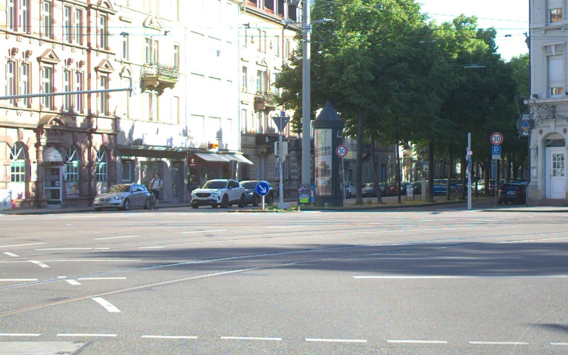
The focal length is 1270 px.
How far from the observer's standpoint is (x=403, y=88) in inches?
2687

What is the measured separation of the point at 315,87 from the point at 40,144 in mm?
15494

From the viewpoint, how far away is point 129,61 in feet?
253

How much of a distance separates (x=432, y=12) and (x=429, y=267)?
53.4 metres

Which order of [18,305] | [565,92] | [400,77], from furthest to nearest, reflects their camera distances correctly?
1. [400,77]
2. [565,92]
3. [18,305]

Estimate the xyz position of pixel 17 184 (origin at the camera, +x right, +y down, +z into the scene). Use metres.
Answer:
(-13.44, 0.37, 64.53)

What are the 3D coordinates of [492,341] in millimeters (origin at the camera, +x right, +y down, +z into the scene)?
(1821, 1426, 11099)

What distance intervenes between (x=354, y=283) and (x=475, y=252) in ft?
19.8

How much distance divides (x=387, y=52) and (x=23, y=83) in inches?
762

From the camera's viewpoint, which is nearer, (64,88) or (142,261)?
(142,261)

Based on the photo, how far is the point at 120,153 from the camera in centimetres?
7631

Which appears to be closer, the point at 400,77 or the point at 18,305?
the point at 18,305

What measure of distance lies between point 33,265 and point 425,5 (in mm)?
53422

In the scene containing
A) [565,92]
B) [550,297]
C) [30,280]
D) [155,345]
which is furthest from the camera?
[565,92]

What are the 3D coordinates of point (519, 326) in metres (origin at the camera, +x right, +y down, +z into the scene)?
(2.25, 1.42, 12.14)

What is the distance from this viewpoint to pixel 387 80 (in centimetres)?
7048

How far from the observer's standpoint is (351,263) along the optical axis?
62.4 ft

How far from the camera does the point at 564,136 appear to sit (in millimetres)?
58723

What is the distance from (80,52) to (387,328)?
202 ft

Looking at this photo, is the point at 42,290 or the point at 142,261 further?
the point at 142,261

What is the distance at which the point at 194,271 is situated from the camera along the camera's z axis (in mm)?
17457

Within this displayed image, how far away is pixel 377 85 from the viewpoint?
225 ft

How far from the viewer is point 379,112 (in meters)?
73.7
